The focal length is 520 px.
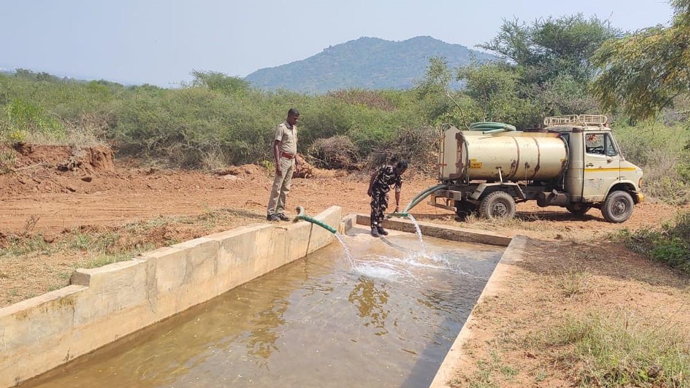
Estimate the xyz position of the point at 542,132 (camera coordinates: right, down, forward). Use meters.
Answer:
(4.47, -1.39, 11.73)

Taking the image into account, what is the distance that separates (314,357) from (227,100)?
57.5 ft

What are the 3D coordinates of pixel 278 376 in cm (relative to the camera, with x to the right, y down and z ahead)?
(-58, 158, 448)

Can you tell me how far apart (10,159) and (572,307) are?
14.3 m

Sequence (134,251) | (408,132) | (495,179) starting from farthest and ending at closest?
(408,132), (495,179), (134,251)

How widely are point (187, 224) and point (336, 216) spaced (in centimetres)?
305

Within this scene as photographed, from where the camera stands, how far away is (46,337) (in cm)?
418

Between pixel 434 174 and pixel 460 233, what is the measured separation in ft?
24.8

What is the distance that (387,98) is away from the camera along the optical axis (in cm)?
2697

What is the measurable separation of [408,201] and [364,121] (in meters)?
6.01

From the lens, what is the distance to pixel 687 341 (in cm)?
377

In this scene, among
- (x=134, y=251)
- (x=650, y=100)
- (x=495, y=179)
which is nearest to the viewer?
(x=134, y=251)

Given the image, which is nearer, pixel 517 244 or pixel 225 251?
pixel 225 251

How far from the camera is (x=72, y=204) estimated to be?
11.1m

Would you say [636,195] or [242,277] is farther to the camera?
[636,195]

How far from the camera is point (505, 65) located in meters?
23.9

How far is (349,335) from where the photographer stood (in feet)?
17.7

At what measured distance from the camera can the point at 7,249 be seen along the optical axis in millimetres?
6469

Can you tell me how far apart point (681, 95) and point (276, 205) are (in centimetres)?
676

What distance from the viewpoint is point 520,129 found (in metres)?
19.2

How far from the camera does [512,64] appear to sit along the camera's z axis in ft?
79.0

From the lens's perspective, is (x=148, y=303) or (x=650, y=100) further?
(x=650, y=100)

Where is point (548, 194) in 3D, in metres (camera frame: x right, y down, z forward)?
(4.60, 0.01, 11.70)
